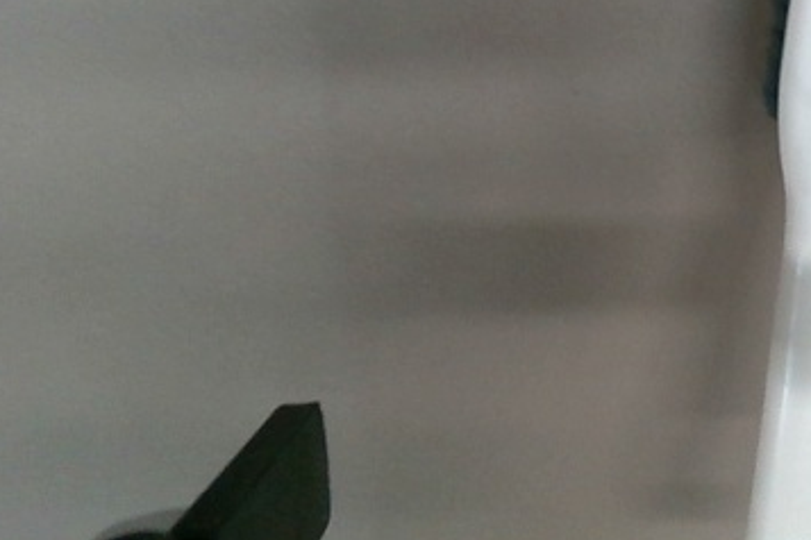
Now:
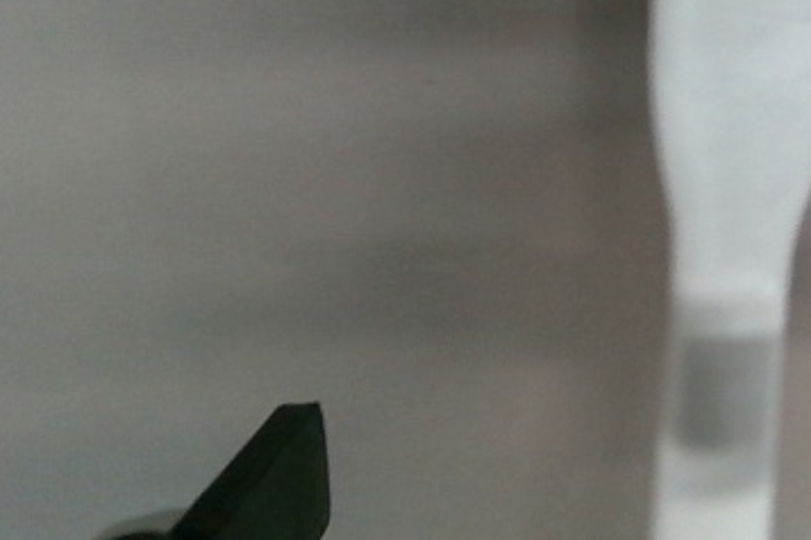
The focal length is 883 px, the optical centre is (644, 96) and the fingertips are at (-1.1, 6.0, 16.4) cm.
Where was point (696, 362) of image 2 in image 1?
[801, 317]
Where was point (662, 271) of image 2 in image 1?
[777, 242]
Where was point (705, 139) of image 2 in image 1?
out of view
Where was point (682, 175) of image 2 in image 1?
[795, 169]
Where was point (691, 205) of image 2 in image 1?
[804, 188]
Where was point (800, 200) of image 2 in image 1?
out of view
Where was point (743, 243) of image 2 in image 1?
out of view
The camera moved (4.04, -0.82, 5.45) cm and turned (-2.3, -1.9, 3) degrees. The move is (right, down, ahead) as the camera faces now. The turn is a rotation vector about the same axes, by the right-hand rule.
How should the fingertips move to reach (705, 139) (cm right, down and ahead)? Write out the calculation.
In image 1: out of view, so can't triangulate
Depth: about 17.9 cm
Right of the camera = (x - centre x) * depth / focal length = (705 - 644) * 17.9 / 883 = 1.2 cm
Down from the camera = (y - centre y) * depth / focal length = (139 - 96) * 17.9 / 883 = 0.9 cm
From the fingertips = (right, down, depth) - fingertips = (1.2, 0.9, 17.9) - (-1.1, 6.0, 16.4) = (2.3, -5.1, 1.5) cm
Between the fingers? no
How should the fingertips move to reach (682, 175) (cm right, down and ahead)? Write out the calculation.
In image 1: (795, 169)
Lens distortion: small
With the camera's turn undone = (795, 169) rotated by (2.3, 1.9, -3) degrees = (828, 125)
Shift in x = 828 - 682 = 146 px
Pixels from centre = 828 - 644 = 184 px
Depth = (focal length * move right - pixels from centre * move ahead) / shift = (883 * 4.04 - 184 * 5.45) / 146 = (3567.32 - 1002.8) / 146 = 2564.52 / 146 = 17.6 cm
Right of the camera = (x - centre x) * depth / focal length = (682 - 644) * 17.6 / 883 = 0.8 cm
Down from the camera = (y - centre y) * depth / focal length = (175 - 96) * 17.6 / 883 = 1.6 cm
From the fingertips = (right, down, depth) - fingertips = (0.8, 1.6, 17.6) - (-1.1, 6.0, 16.4) = (1.9, -4.4, 1.2) cm
Between the fingers? no
